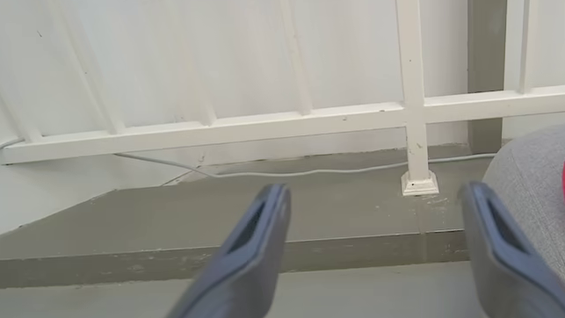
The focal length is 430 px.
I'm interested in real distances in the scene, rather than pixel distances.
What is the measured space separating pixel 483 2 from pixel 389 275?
0.576 metres

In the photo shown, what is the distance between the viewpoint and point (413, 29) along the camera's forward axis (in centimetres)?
69.7

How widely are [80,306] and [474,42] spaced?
3.111 feet

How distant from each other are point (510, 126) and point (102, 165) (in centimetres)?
97.3

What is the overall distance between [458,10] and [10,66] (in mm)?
925

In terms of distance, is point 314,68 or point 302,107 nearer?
point 302,107

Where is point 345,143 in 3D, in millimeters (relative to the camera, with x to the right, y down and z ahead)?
(156, -38, 1060)

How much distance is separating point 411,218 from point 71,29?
2.277ft

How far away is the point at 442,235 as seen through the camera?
723mm

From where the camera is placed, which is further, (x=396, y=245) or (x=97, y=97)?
(x=97, y=97)

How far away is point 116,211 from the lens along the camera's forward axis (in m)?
1.037

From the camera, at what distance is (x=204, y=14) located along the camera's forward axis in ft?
3.335

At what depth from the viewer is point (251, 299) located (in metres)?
0.086

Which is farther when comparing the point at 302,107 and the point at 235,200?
the point at 235,200

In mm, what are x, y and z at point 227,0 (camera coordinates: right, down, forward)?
(-121, -352, 989)

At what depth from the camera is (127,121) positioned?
1.185 m

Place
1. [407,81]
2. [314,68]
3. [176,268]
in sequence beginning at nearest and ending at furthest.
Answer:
[407,81] → [176,268] → [314,68]

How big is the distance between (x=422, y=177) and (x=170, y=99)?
0.664 m

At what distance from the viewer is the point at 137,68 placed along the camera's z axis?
111.9cm

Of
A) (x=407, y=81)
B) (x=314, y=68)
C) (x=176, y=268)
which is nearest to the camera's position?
(x=407, y=81)

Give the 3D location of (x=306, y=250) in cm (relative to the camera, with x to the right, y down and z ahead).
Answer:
(4.4, 17.0, 79.6)

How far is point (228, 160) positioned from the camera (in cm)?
115.1

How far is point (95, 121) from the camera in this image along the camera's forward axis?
3.516 feet
